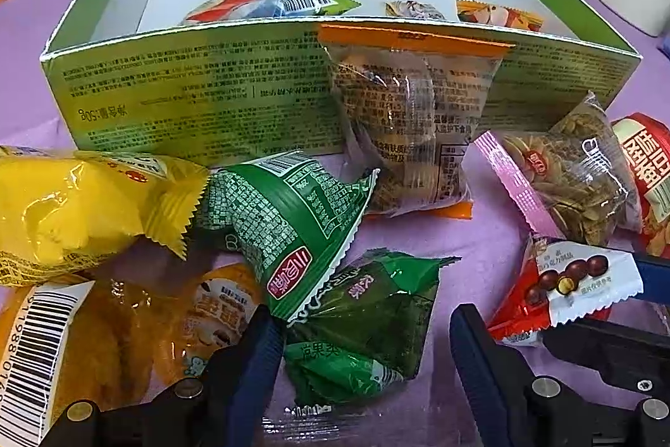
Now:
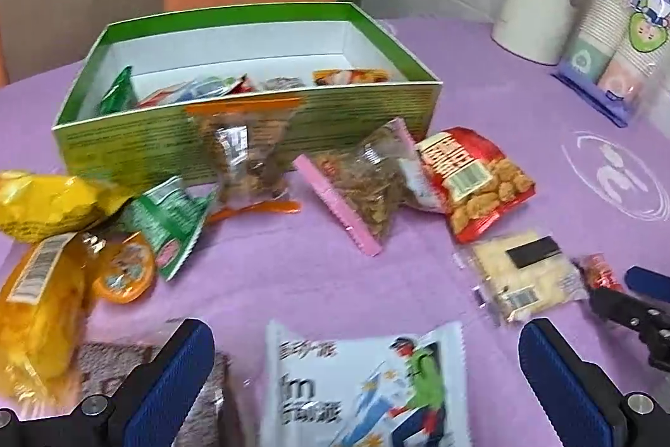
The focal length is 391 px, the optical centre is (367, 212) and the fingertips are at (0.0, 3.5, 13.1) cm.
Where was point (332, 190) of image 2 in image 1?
[531, 194]
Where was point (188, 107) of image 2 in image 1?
[324, 29]
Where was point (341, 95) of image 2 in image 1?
[547, 50]
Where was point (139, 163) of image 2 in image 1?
[210, 116]
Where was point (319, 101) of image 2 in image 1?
[521, 53]
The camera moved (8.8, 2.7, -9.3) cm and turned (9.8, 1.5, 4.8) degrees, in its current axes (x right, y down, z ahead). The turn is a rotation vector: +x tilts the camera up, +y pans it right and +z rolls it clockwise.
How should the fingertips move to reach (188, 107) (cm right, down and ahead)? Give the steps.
Same point in image 1: (324, 29)
Lens distortion: too large to triangulate
Estimated depth ~ 21.2 cm
Right of the camera ~ -10.8 cm
Down from the camera ~ -6.3 cm
From the fingertips = (right, down, depth) - fingertips = (-10.8, -6.3, 21.2) - (0.0, 3.5, 13.1) = (-10.8, -9.8, 8.1) cm
Between the fingers? no
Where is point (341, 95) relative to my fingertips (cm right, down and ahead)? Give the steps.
Same point in image 1: (547, 50)
Lens distortion: too large to triangulate
Estimated depth ~ 25.4 cm
Right of the camera ~ -1.7 cm
Down from the camera ~ -7.8 cm
From the fingertips = (right, down, depth) - fingertips = (-1.7, -7.8, 25.4) - (0.0, 3.5, 13.1) = (-1.7, -11.3, 12.3) cm
Between the fingers? no
